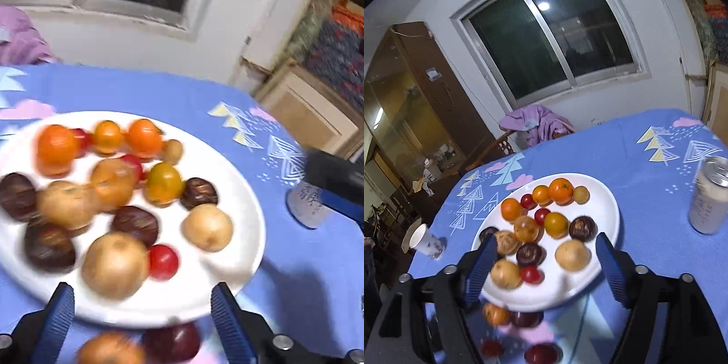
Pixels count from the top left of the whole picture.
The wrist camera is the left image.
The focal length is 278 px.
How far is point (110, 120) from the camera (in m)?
0.283
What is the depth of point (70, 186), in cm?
20.4
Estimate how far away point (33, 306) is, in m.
0.182
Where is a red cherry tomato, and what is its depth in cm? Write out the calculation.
Pixel: (163, 261)
Edges: (164, 244), (164, 281)
Span in the image = 281 - 244 = 37 px
Actual span ~ 2.8 cm
Distance = focal length * actual span / span in the image = 278 * 2.8 / 37 = 21.0 cm
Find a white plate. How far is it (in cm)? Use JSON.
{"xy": [241, 211], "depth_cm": 26.7}
